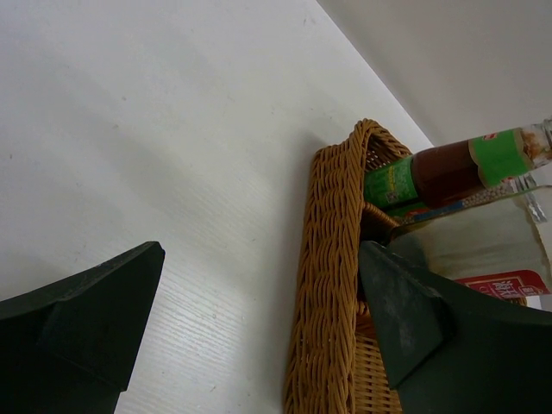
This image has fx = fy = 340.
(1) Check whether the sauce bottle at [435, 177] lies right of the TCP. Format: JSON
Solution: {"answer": true}
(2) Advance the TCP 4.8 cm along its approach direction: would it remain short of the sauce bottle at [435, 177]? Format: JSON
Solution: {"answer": true}
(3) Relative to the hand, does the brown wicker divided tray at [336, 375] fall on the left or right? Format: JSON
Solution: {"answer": "right"}
